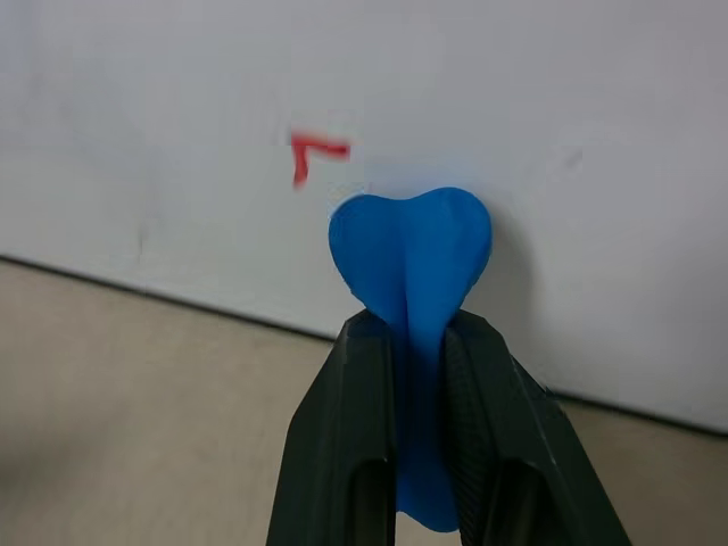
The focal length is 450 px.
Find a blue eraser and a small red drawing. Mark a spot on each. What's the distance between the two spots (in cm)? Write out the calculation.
Blue eraser: at (412, 249), depth ≈ 9.3 cm
Small red drawing: at (300, 146), depth ≈ 10.4 cm
Offset in the image plane ≈ 3.5 cm
Depth offset = 10.4 - 9.3 = 1.1 cm
Total distance = sqrt(offset in the image plane^2 + depth offset^2) = sqrt(3.5^2 + 1.1^2) = 3.7 cm
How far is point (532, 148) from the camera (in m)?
0.090
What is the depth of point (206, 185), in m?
0.119
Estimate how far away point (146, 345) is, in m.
0.162
